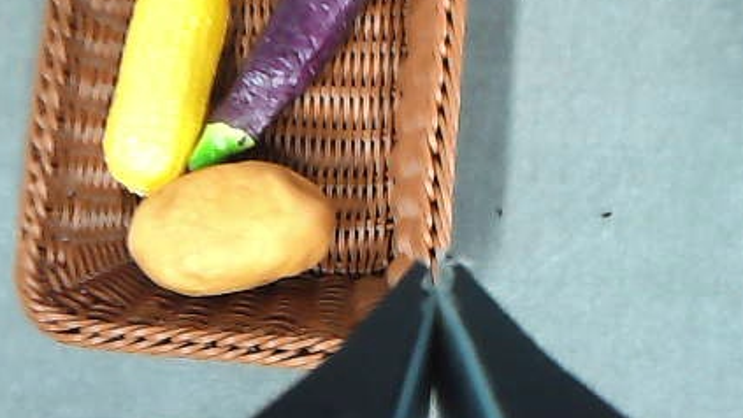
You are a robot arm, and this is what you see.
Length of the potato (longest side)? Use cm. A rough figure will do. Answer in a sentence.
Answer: My estimate is 9 centimetres.
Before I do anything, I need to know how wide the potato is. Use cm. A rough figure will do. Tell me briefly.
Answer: Approximately 5 centimetres.
